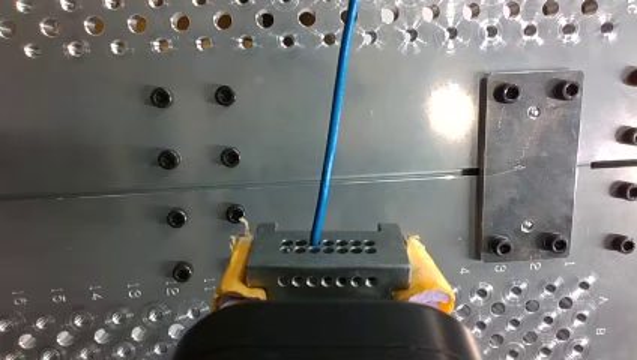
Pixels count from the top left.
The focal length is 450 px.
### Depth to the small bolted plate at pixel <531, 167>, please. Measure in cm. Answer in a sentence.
The z-distance from the camera to the small bolted plate at pixel <531, 167> is 23.5 centimetres.

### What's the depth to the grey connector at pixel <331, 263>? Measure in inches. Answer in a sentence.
The estimated depth of the grey connector at pixel <331, 263> from the camera is 4.4 inches.

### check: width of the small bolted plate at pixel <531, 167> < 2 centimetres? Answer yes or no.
no

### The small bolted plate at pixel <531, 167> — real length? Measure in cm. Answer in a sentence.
The span of the small bolted plate at pixel <531, 167> along its longest direction is 9.9 centimetres.

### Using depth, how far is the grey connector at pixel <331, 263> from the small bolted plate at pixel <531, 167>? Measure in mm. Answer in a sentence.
Taking depth into account, the grey connector at pixel <331, 263> and the small bolted plate at pixel <531, 167> are 166 millimetres apart.

